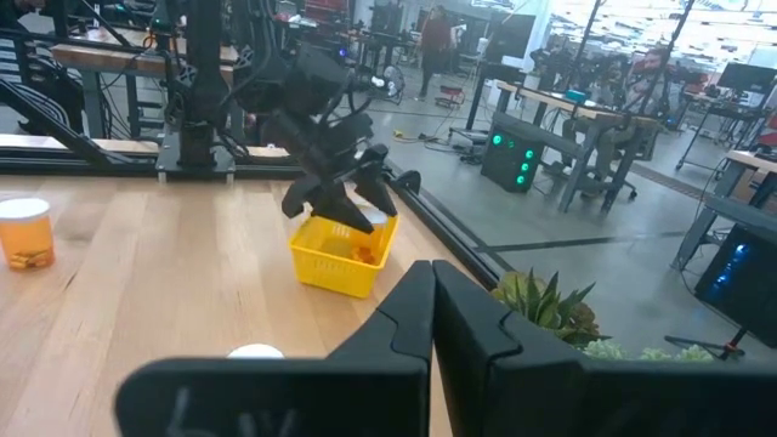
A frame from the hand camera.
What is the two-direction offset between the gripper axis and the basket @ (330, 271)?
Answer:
left by 7.5cm and down by 15.9cm
